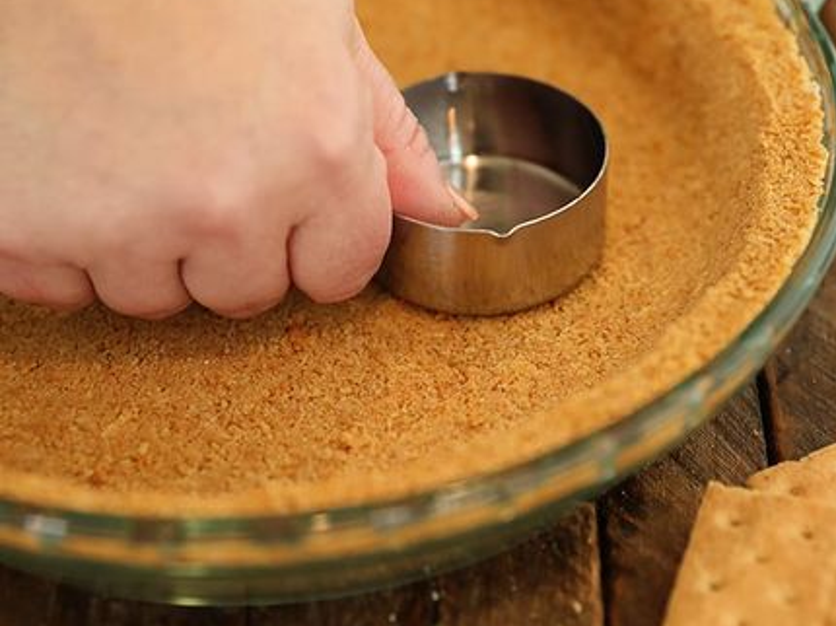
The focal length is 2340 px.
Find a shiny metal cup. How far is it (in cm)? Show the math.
Location: (508, 195)
Endpoints: (469, 312), (537, 82)
Size in the image = sqrt((537 - 469)^2 + (312 - 82)^2) = 240 px
Physical size ≈ 6.4 cm
Depth = focal length * physical size / size in the image = 2340 * 6.4 / 240 = 62.4 cm
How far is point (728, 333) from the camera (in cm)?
53.2
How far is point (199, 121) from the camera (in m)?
0.525
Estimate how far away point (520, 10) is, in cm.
69.1
